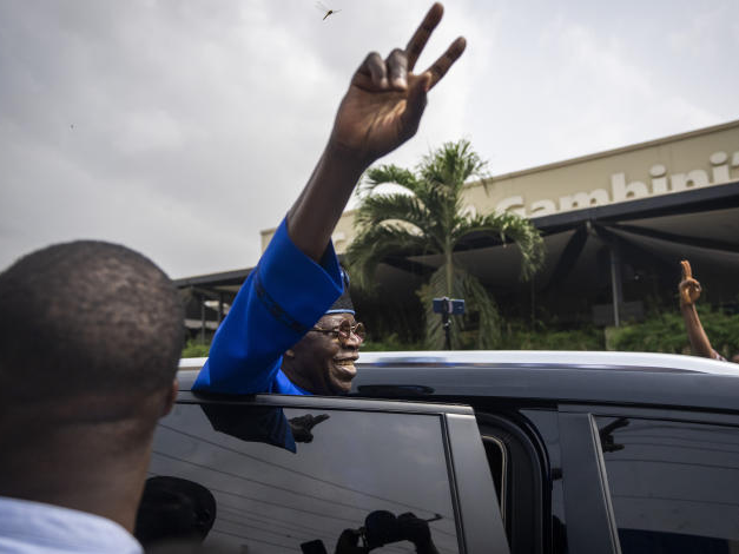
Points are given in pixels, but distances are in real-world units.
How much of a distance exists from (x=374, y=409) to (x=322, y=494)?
22 cm

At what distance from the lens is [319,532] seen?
1.23 metres

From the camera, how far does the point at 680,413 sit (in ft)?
4.39

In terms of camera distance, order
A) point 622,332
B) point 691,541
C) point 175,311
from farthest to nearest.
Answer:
point 622,332 → point 691,541 → point 175,311

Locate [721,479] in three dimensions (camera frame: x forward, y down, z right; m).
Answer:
(1.25, 0.43, 0.75)

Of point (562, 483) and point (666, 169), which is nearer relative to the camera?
point (562, 483)

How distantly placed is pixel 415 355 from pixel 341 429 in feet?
2.69

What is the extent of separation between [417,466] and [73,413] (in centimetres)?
76

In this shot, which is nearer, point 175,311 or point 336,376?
point 175,311

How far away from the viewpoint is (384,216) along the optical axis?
1027cm

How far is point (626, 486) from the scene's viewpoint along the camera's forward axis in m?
1.30

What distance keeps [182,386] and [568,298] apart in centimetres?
1385

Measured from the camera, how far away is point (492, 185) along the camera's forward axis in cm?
1452

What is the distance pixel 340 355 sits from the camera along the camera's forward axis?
7.17 feet

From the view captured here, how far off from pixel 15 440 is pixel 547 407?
1.14 metres

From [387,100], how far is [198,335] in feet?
58.8

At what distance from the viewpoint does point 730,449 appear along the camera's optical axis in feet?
4.17

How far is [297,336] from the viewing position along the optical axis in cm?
142

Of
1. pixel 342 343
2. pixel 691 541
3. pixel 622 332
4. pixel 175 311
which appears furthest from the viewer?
pixel 622 332

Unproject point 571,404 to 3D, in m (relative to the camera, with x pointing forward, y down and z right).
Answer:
(1.42, 0.31, 0.48)

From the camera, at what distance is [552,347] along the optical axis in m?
10.6

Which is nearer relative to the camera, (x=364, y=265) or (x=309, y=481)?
(x=309, y=481)

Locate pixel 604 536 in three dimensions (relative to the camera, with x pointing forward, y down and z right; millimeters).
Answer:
(1251, 548, 494)
